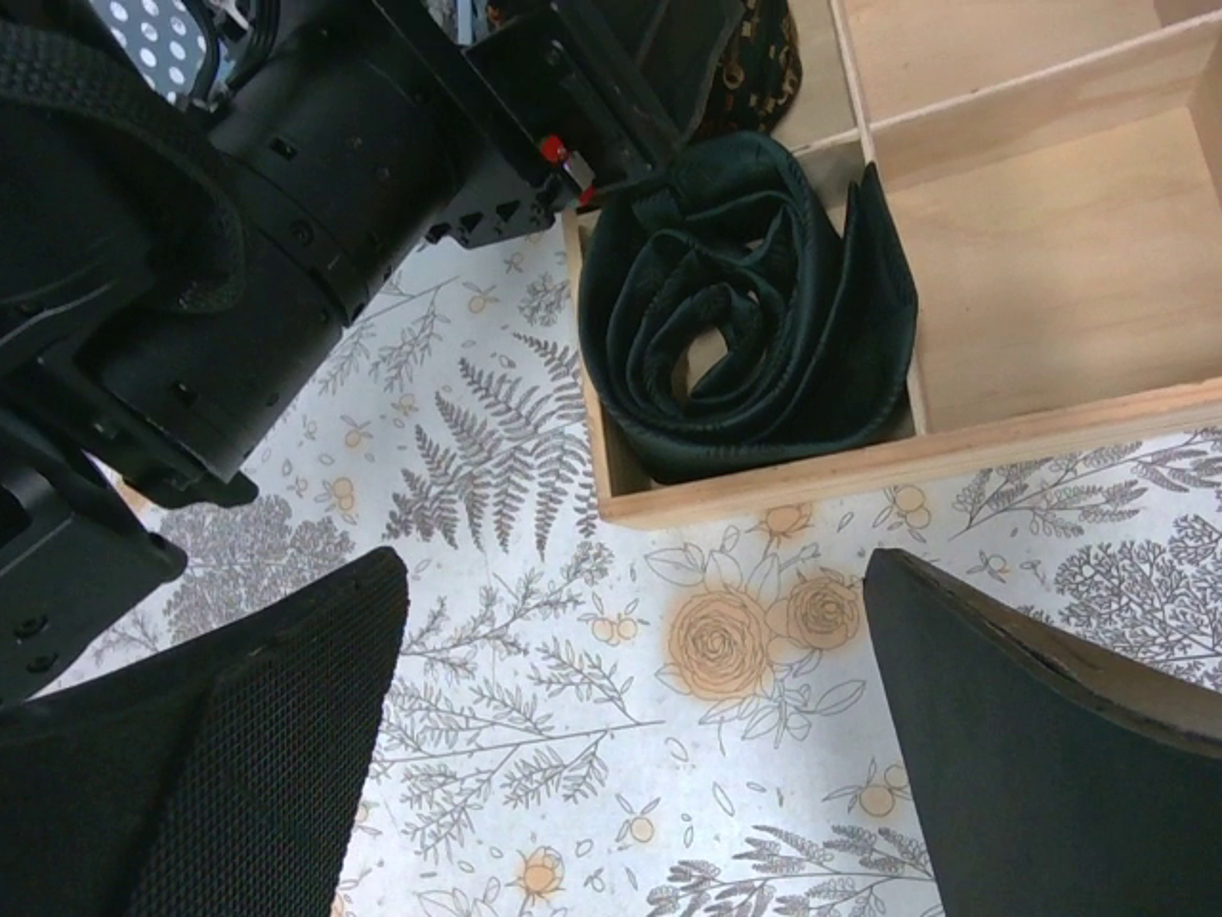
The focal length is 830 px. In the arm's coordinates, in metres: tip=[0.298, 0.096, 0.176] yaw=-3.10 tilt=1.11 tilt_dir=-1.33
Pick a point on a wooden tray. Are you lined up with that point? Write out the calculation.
Wooden tray: pixel (1154, 161)
Where the gripper would land if it went straight down: (809, 600)
Gap right in the image ≈ 0.127 m
Gap up in the image ≈ 0.150 m
Image right, in the arm's axes = (cos(yaw), sin(yaw)) = (cos(-3.10), sin(-3.10)) = (-0.999, -0.042)
Image up, in the arm's axes = (-sin(yaw), cos(yaw)) = (0.042, -0.999)
Move = gap right × image right + gap up × image up = 0.127 × (-0.999, -0.042) + 0.150 × (0.042, -0.999) = (-0.121, -0.155) m
Goal = tip + move = (0.298, 0.096) + (-0.121, -0.155) = (0.177, -0.059) m
Distance to move = √((-0.121)² + (-0.155)²) = 0.197 m
Lined up (within 0.02 m)? 0.197 ≥ 0.02, so no
